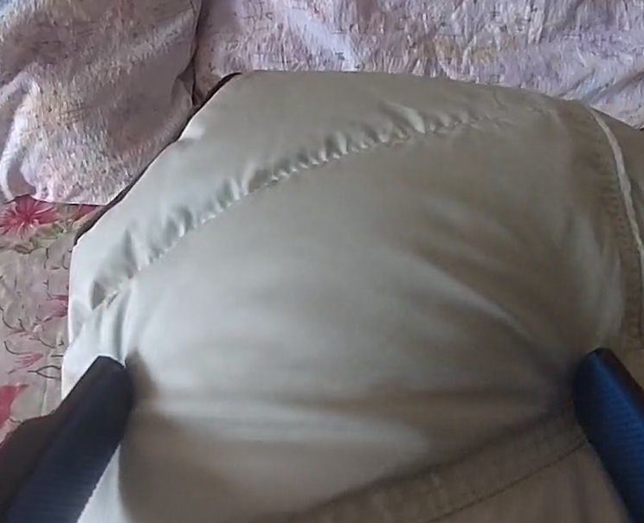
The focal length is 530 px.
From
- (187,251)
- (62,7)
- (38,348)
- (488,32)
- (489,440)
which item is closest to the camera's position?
(489,440)

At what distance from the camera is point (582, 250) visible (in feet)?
0.364

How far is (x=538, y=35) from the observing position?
311mm

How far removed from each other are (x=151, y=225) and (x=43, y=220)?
0.773 feet

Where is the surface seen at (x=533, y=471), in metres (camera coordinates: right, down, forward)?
(0.040, 0.042, 0.093)

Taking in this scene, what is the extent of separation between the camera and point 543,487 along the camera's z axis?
0.297 feet

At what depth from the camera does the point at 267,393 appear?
0.318 feet

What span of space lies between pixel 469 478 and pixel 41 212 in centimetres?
32.0

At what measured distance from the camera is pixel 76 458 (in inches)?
3.33

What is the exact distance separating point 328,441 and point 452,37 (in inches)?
11.58

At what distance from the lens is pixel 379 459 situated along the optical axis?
9.0cm

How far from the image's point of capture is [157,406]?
0.345 ft

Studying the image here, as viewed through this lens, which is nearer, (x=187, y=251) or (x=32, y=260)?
(x=187, y=251)

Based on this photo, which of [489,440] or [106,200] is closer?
[489,440]

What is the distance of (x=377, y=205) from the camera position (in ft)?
0.349

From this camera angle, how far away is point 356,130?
0.117 metres

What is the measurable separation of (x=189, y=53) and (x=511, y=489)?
1.014ft

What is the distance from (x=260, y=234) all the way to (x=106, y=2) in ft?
0.833

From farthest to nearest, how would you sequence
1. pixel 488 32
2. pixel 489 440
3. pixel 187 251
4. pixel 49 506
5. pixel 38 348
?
pixel 488 32
pixel 38 348
pixel 187 251
pixel 489 440
pixel 49 506

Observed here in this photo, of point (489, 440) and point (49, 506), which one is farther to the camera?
point (489, 440)

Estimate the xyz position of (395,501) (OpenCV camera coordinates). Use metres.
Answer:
(0.012, 0.043, 0.088)

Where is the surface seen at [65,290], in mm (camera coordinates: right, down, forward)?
(-139, 18, 264)
